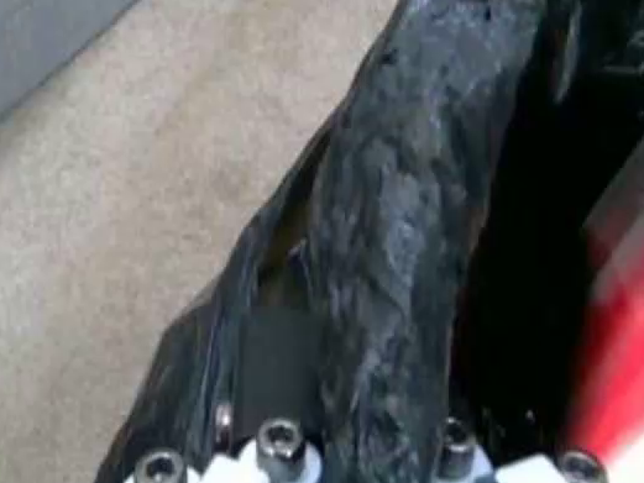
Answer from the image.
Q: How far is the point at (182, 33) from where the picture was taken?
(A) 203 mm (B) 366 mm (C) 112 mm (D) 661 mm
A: D
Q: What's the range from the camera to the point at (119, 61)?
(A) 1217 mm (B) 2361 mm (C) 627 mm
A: C
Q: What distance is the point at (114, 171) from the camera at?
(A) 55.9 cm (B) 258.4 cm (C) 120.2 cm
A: A
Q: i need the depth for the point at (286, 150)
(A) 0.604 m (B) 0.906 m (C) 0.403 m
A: A
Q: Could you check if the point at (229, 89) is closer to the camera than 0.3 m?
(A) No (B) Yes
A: A
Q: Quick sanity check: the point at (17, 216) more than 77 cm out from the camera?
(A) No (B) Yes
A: A
